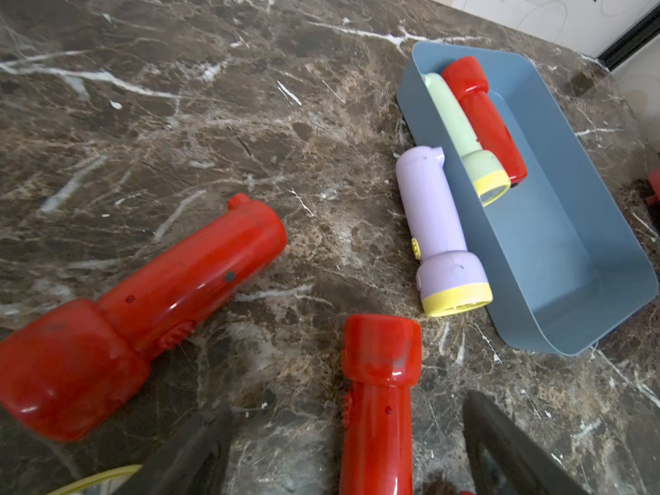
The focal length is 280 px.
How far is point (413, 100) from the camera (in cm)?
25.2
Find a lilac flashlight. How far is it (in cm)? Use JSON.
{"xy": [455, 290], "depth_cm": 17.7}
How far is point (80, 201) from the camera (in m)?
0.155
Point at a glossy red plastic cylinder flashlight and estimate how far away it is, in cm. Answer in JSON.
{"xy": [382, 358], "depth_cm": 14.5}
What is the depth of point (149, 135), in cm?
18.1
